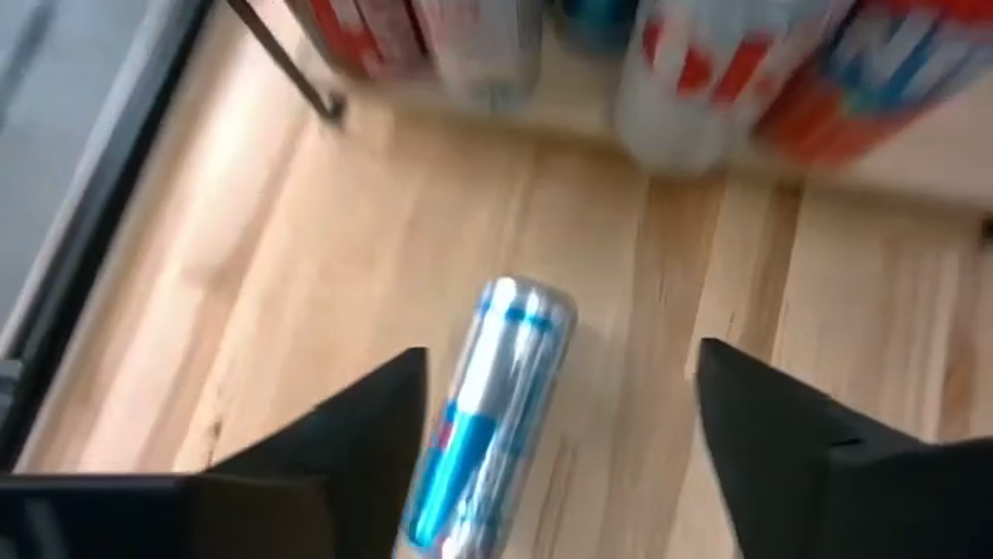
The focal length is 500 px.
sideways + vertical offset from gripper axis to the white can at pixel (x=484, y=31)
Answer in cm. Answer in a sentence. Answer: Aligning the claw with the white can at pixel (x=484, y=31) in the end effector's frame takes 1.7cm to the left and 8.3cm up.
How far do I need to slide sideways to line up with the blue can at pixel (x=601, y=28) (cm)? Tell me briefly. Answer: For the blue can at pixel (x=601, y=28): 4.0cm to the right.
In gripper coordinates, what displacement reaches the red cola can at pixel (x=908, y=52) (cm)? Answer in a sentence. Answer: The hand-frame displacement from the fingertips to the red cola can at pixel (x=908, y=52) is 12.5cm to the right, 7.1cm up and 8.5cm forward.
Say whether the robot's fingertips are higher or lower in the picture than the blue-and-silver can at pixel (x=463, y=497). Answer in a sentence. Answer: The robot's fingertips are higher in the picture.
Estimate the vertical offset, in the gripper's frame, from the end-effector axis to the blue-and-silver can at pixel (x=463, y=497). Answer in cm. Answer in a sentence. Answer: In the tool frame, the vertical correction needed to align with the blue-and-silver can at pixel (x=463, y=497) is 11.3cm down.
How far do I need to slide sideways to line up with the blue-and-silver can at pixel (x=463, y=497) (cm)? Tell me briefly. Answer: For the blue-and-silver can at pixel (x=463, y=497): 2.7cm to the left.
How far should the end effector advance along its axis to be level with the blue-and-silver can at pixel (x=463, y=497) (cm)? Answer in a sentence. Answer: I'd say 8.4cm.
